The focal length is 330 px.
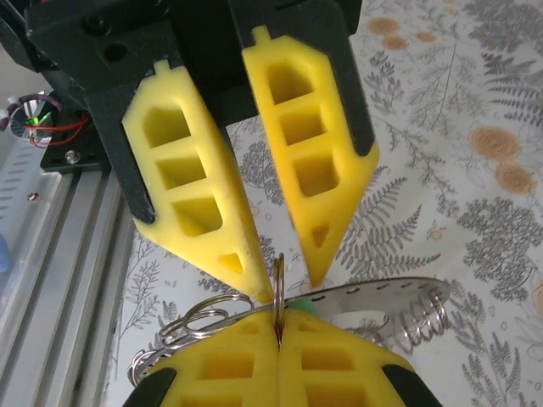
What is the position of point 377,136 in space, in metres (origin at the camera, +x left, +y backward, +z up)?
(-0.097, -0.313, 0.063)

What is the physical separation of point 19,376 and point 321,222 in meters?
0.257

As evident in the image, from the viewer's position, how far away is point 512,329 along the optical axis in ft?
0.688

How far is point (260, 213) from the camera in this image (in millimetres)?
276

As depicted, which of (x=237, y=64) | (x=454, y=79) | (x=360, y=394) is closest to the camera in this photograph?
(x=360, y=394)

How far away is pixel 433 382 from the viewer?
198mm

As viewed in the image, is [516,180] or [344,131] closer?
[344,131]

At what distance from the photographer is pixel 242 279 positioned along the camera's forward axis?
84 millimetres

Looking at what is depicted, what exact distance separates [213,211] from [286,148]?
0.085 ft

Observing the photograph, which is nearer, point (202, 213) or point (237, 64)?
point (202, 213)

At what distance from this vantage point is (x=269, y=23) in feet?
0.264

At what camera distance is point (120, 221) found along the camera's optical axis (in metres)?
0.292

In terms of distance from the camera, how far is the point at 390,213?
265 millimetres

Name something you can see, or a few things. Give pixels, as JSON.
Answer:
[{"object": "keyring", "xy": [277, 275]}, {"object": "key", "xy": [373, 295]}]

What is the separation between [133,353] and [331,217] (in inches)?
8.01

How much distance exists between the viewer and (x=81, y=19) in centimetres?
7.8

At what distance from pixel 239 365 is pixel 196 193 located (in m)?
0.041

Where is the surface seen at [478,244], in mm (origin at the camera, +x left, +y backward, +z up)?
(-151, -243, -31)
